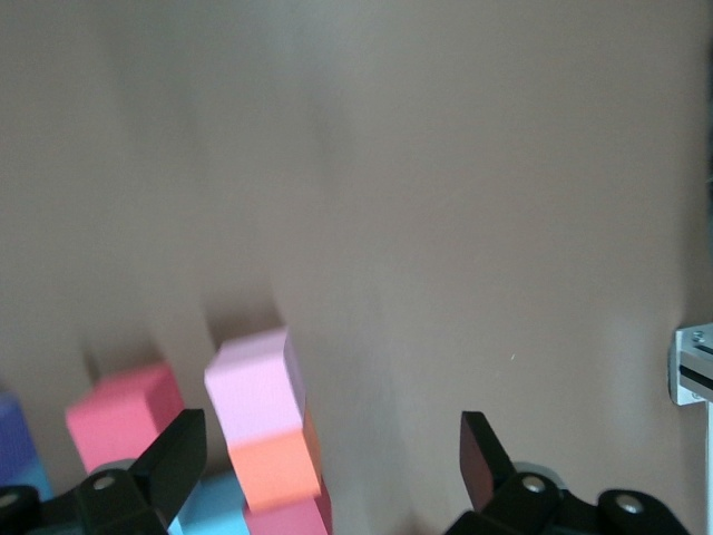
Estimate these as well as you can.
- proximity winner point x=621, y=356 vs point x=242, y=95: point x=242, y=95
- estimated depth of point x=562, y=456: 43 centimetres
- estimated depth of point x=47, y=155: 33 centimetres
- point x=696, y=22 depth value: 37 centimetres
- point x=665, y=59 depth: 37 centimetres
